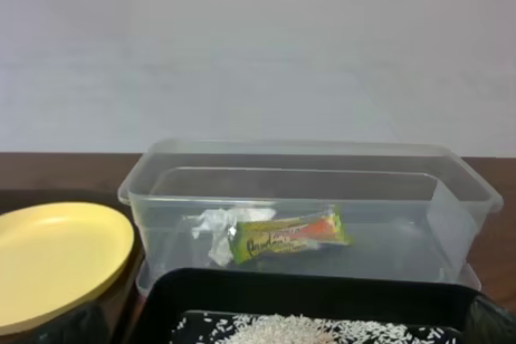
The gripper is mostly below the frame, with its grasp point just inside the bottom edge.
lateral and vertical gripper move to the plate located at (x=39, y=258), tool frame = 24.6cm to the left / 13.7cm down
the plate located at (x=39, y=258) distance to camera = 36.8cm
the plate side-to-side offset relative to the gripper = 24.6cm to the left
